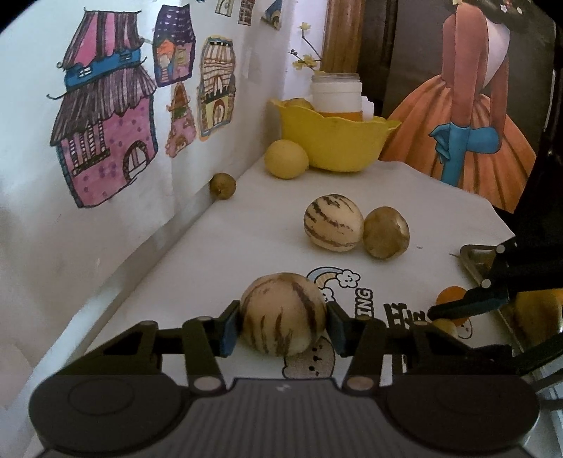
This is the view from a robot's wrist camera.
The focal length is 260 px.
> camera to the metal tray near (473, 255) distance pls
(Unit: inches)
9.7 inches.
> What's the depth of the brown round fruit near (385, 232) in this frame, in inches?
8.5 inches.
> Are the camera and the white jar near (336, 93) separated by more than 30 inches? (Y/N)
N.
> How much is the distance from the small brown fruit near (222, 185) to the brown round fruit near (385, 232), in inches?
6.9 inches.
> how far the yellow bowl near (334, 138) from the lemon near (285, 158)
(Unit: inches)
3.0 inches.
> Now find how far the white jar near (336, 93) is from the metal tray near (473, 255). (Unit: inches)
11.5 inches.
